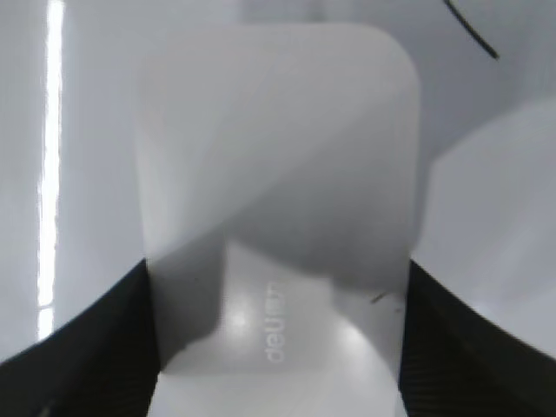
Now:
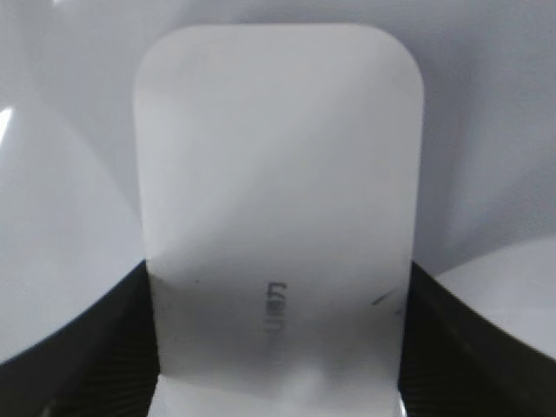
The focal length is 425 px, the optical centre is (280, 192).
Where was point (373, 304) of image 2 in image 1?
moved
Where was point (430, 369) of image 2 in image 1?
on the gripper
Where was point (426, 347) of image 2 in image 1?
on the gripper
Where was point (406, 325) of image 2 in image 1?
on the gripper
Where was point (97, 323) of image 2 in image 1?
on the gripper
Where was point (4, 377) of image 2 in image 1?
on the gripper
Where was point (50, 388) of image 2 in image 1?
on the gripper
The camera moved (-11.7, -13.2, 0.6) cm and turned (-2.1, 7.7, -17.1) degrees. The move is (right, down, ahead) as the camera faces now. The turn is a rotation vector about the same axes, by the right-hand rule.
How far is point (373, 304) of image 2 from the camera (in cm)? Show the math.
Same point in image 1: it moved, so can't triangulate
Depth ~ 9.9 cm
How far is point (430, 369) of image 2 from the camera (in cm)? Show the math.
Same point in image 1: it moves with the camera, so can't triangulate
Depth ~ 8.6 cm
